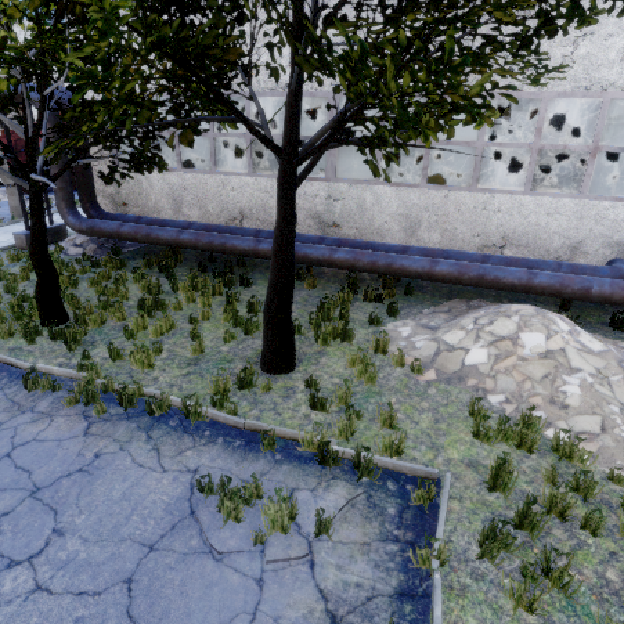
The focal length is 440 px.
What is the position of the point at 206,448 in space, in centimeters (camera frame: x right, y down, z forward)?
(-159, 202, 673)

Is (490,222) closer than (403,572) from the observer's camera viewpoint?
No

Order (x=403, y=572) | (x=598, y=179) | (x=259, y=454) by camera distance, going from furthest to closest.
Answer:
1. (x=598, y=179)
2. (x=259, y=454)
3. (x=403, y=572)

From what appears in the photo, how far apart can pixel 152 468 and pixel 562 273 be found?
9.52 m

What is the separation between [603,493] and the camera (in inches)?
247

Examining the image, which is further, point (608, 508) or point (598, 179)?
point (598, 179)

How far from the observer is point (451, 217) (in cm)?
1239

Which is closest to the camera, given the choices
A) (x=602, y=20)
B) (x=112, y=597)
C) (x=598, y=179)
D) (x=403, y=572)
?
(x=112, y=597)

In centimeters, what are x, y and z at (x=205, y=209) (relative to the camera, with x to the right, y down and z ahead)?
(-366, -353, 1475)

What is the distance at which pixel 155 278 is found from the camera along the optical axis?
11.9 metres

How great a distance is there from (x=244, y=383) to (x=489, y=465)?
4.09 metres

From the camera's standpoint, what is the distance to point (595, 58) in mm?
9983

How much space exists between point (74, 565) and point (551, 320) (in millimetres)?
8579

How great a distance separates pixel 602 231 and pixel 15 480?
13.3m

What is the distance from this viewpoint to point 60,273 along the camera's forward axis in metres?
12.9

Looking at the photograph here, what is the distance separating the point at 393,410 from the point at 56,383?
20.0 feet

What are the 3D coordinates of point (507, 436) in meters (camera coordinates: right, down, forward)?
(2.95, 1.86, 7.01)

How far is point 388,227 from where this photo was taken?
1306cm

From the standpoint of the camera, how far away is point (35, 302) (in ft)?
35.4

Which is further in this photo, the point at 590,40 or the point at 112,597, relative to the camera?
the point at 590,40

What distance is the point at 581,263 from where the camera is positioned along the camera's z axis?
1186 cm

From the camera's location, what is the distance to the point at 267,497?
598 centimetres

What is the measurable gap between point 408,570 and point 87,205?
14597 millimetres
